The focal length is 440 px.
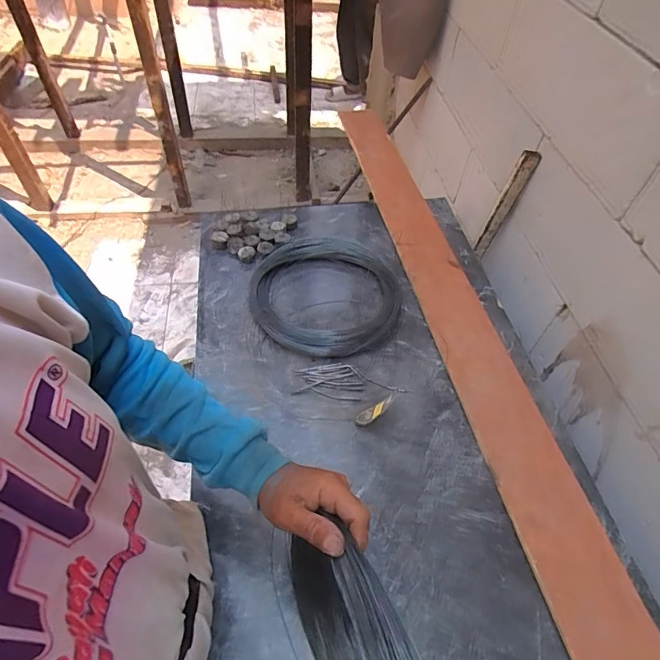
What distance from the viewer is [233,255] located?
0.938 meters

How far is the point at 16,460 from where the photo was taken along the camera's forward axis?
8.70 inches

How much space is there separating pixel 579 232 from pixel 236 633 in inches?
34.51

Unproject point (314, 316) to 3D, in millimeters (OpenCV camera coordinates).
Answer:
(-30, -27, 865)

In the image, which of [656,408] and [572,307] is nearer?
[656,408]

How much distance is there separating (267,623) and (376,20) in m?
2.141

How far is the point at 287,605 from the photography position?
1.831 feet

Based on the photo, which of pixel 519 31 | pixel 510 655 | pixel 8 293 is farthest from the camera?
pixel 519 31

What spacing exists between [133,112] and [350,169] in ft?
4.120

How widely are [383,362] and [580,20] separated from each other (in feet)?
2.334

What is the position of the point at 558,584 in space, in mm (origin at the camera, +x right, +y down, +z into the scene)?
(303, 338, 587)

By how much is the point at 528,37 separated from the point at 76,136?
2.135m

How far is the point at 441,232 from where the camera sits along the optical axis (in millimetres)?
1023

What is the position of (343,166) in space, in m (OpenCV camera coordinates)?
(0.075, -0.900, 2.429)

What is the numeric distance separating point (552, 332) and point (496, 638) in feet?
2.002

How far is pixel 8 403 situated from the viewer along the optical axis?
0.742 ft

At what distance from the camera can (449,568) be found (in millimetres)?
600

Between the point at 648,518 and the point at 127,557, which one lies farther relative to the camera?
the point at 648,518

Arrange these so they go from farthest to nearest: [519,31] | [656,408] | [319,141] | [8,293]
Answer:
[319,141]
[519,31]
[656,408]
[8,293]

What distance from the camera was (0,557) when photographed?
0.695 ft

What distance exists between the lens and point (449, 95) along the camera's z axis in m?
1.351

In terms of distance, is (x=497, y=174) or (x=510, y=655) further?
(x=497, y=174)

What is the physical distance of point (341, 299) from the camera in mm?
903
